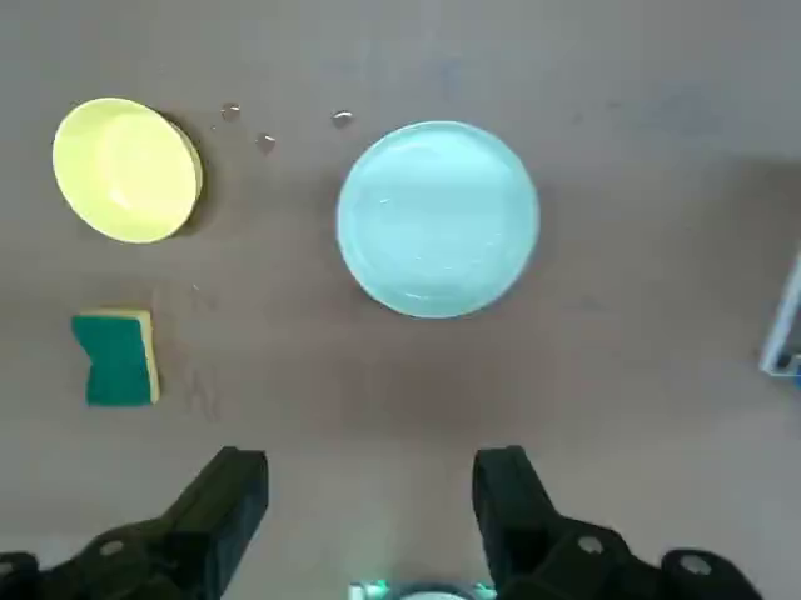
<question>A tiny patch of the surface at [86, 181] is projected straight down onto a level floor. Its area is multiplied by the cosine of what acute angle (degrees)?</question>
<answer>roughly 66°</answer>
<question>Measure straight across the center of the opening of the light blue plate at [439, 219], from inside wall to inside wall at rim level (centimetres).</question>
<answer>roughly 17.1 cm</answer>
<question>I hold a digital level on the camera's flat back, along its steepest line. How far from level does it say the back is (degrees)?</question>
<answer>roughly 21°</answer>
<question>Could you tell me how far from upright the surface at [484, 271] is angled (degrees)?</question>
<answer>roughly 75°</answer>
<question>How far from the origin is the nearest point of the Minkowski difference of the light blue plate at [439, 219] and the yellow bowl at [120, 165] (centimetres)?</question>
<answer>roughly 11.8 cm</answer>
